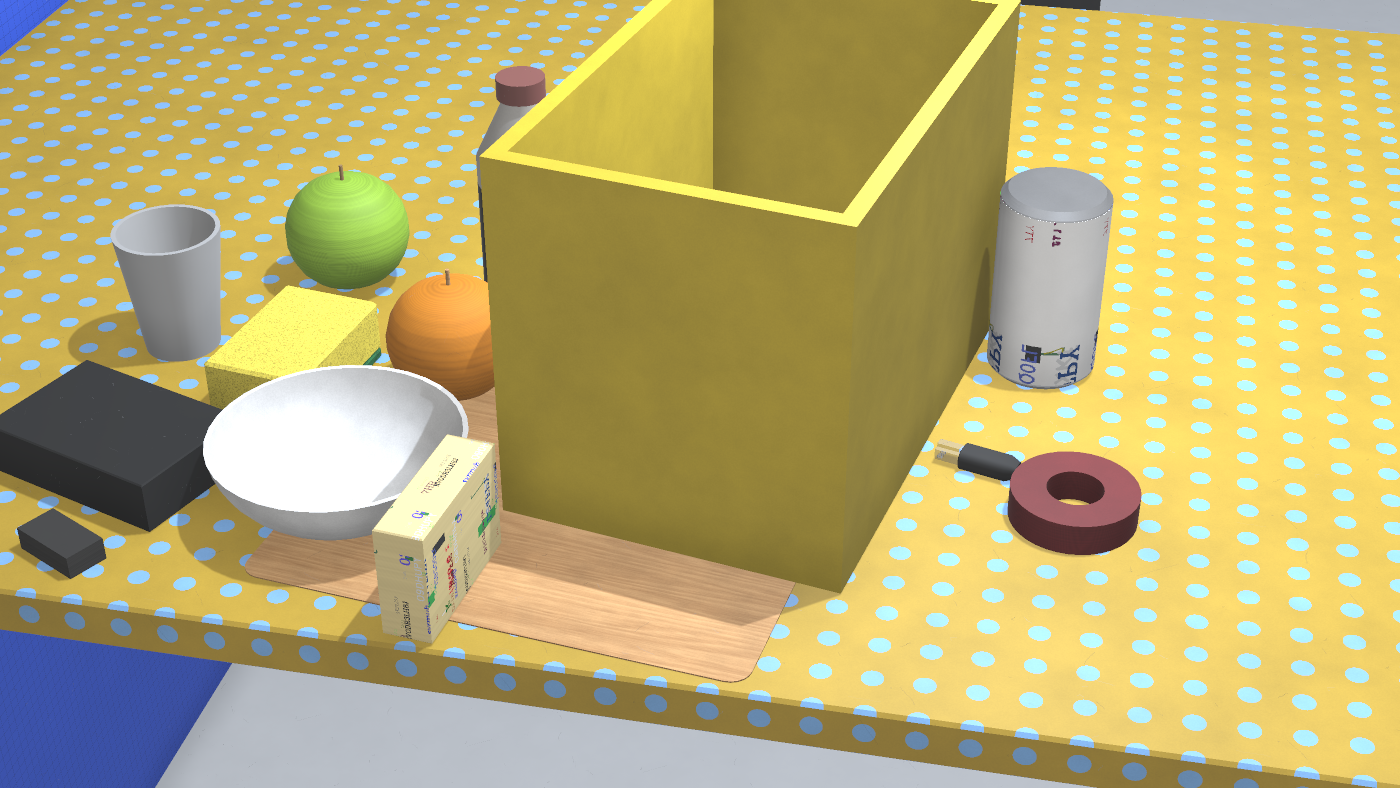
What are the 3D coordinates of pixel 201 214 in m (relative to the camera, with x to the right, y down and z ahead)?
(-0.311, -0.112, 1.297)

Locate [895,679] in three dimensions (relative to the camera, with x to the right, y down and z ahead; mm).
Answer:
(98, 144, 1046)

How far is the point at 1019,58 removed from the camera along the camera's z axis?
5.534 feet

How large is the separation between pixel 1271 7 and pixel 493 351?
3.11m

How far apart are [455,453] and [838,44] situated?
0.36 m

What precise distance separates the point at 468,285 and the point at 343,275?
0.467ft

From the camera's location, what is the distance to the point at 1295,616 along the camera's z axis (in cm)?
108.7

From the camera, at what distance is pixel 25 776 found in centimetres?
187.7

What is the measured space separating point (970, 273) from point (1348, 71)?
58.4cm

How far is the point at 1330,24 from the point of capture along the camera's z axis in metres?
3.83

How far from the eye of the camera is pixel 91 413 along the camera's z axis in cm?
119.3

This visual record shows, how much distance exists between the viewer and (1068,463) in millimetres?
1171

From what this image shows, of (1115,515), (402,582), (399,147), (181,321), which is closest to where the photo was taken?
(402,582)

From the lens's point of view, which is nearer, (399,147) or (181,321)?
(181,321)

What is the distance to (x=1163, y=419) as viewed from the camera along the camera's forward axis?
1.24 m

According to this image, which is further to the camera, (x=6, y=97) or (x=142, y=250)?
(x=6, y=97)

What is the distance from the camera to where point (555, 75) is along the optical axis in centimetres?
166.1
